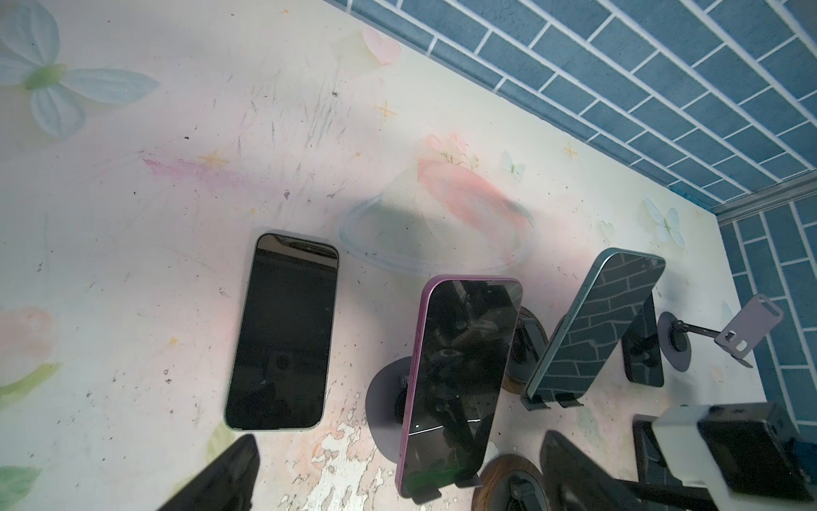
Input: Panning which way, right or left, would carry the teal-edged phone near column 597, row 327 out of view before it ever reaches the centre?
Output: Left
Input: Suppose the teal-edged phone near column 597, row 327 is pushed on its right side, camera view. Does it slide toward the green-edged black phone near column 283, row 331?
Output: Yes
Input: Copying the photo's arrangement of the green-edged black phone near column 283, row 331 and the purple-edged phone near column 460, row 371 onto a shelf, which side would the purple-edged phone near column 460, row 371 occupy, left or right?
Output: Right
